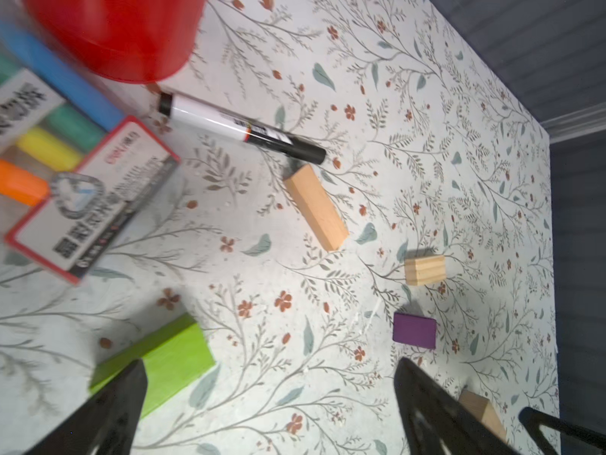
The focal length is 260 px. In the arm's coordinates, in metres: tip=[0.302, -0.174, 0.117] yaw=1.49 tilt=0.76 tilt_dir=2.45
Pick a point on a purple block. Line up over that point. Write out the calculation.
Purple block: pixel (414, 329)
Where the gripper would land: (197, 322)
Error right in the image ≈ 0.232 m
Error up in the image ≈ -0.027 m
Image right, in the arm's axes = (cos(yaw), sin(yaw)) = (cos(1.49), sin(1.49)) = (0.081, 0.997)
Image up, in the arm's axes = (-sin(yaw), cos(yaw)) = (-0.997, 0.081)
Move = error right × image right + error up × image up = 0.232 × (0.081, 0.997) + (-0.027) × (-0.997, 0.081) = (0.046, 0.229) m
New position = tip + move = (0.302, -0.174) + (0.046, 0.229) = (0.348, 0.055) m
Distance to move = √(0.046² + 0.229²) = 0.234 m
Lined up already (within 0.02 m)? 0.234 ≥ 0.02, so no
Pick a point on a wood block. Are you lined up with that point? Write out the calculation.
Wood block: pixel (303, 185)
Where the gripper would land: (197, 322)
Error right in the image ≈ 0.085 m
Error up in the image ≈ 0.102 m
Image right, in the arm's axes = (cos(yaw), sin(yaw)) = (cos(1.49), sin(1.49)) = (0.081, 0.997)
Image up, in the arm's axes = (-sin(yaw), cos(yaw)) = (-0.997, 0.081)
Move = error right × image right + error up × image up = 0.085 × (0.081, 0.997) + 0.102 × (-0.997, 0.081) = (-0.095, 0.093) m
New position = tip + move = (0.302, -0.174) + (-0.095, 0.093) = (0.207, -0.081) m
Distance to move = √((-0.095)² + 0.093²) = 0.133 m
Lined up (within 0.02 m)? 0.133 ≥ 0.02, so no
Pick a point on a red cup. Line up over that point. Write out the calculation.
Red cup: pixel (131, 38)
Where the gripper would land: (197, 322)
Error right in the image ≈ -0.052 m
Error up in the image ≈ 0.155 m
Image right, in the arm's axes = (cos(yaw), sin(yaw)) = (cos(1.49), sin(1.49)) = (0.081, 0.997)
Image up, in the arm's axes = (-sin(yaw), cos(yaw)) = (-0.997, 0.081)
Move = error right × image right + error up × image up = -0.052 × (0.081, 0.997) + 0.155 × (-0.997, 0.081) = (-0.159, -0.039) m
New position = tip + move = (0.302, -0.174) + (-0.159, -0.039) = (0.143, -0.213) m
Distance to move = √((-0.159)² + (-0.039)²) = 0.164 m
Lined up already (within 0.02 m)? 0.164 ≥ 0.02, so no
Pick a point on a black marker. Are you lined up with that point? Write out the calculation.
Black marker: pixel (185, 109)
Where the gripper would land: (197, 322)
Error right in the image ≈ -0.018 m
Error up in the image ≈ 0.139 m
Image right, in the arm's axes = (cos(yaw), sin(yaw)) = (cos(1.49), sin(1.49)) = (0.081, 0.997)
Image up, in the arm's axes = (-sin(yaw), cos(yaw)) = (-0.997, 0.081)
Move = error right × image right + error up × image up = -0.018 × (0.081, 0.997) + 0.139 × (-0.997, 0.081) = (-0.140, -0.007) m
New position = tip + move = (0.302, -0.174) + (-0.140, -0.007) = (0.162, -0.181) m
Distance to move = √((-0.140)² + (-0.007)²) = 0.140 m
Lined up (within 0.02 m)? 0.140 ≥ 0.02, so no
